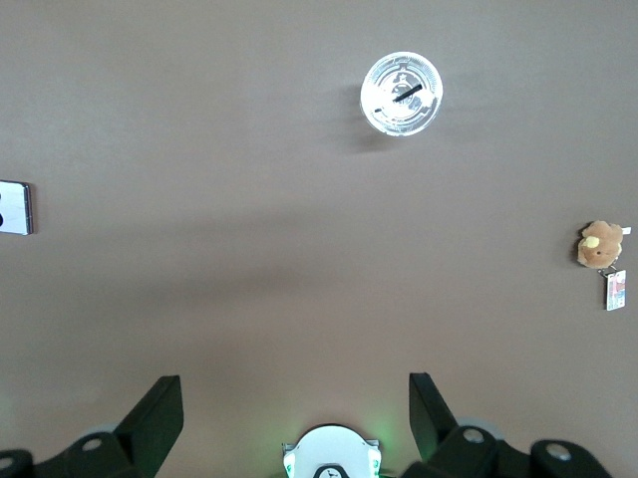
> how far is it the plush @ (597,244) to the point @ (615,289)
(in metres) Answer in a sentence.
The distance is about 0.112 meters.
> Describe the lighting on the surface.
The lighting is soft and uneven, with a greenish glow near the bottom and faint shadows around the objects.
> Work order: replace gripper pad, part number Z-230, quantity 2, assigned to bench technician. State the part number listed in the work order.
The part number listed is Z-230.
> Looking at this photo, what's the depth of the point @ (401,95)? (in metres) Tell me briefly.
0.460 meters.
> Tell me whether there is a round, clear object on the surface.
Yes, a round, clear object sits near the top of the view.
> Quick one: depth of the point @ (615,289)? (in metres) Answer in a sentence.
The depth is 0.658 meters.
> I want to know how far the plush @ (597,244) is from the camera. (in metres) Answer in a sentence.
I'd say 0.610 meters.
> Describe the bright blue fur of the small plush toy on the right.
The small plush toy's fur is brown, not bright blue.
